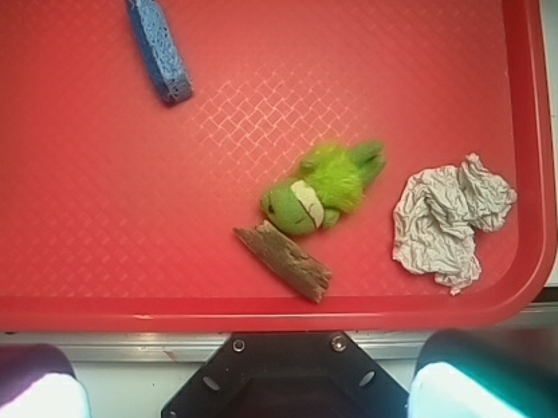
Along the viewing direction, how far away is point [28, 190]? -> Its depth is about 270 mm.
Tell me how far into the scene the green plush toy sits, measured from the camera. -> Estimated at 252 mm.
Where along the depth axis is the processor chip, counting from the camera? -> I don't see a processor chip.
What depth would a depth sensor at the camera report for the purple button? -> I can't see the purple button here.
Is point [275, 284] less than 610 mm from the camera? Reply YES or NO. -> YES.
